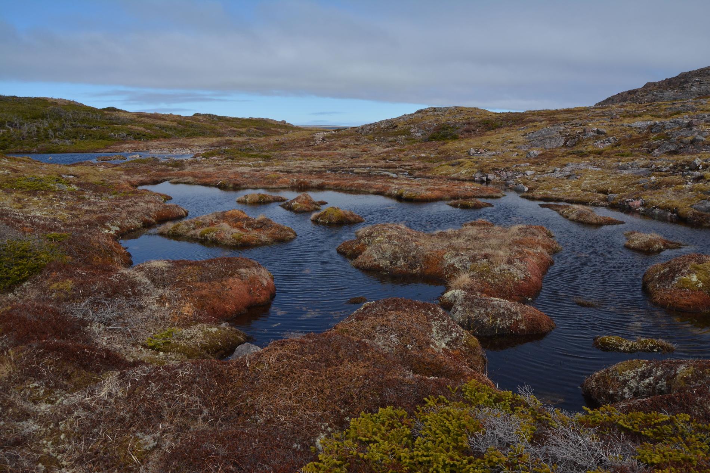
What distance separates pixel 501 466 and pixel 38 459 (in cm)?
993

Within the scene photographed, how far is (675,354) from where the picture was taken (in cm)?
1841

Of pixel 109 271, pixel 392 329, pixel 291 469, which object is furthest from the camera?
pixel 109 271

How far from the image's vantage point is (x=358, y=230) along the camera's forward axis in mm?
41344

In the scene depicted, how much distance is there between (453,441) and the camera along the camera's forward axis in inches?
327

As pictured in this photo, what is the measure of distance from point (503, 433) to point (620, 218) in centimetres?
5315

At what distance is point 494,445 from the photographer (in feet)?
26.3

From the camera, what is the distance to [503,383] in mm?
16656

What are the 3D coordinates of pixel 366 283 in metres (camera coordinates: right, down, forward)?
(0.86, 3.63, 28.73)

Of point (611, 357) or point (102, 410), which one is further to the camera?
point (611, 357)

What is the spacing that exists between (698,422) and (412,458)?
7.52m

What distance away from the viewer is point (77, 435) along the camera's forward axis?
8844 mm

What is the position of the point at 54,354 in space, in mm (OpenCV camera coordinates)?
(-9074, 3569, 11180)

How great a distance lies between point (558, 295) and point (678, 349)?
7683 millimetres

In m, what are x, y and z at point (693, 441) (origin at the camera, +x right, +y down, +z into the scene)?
(7.44, 4.50, 8.13)

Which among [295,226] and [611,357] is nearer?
[611,357]

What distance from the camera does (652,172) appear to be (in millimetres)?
67250

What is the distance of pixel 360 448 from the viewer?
8.61 meters

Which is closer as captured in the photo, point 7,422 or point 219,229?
point 7,422

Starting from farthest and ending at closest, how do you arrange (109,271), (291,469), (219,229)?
(219,229) > (109,271) > (291,469)

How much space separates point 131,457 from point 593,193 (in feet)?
242

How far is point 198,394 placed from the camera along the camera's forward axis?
10.5 m

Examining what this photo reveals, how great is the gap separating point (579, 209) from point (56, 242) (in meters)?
57.1
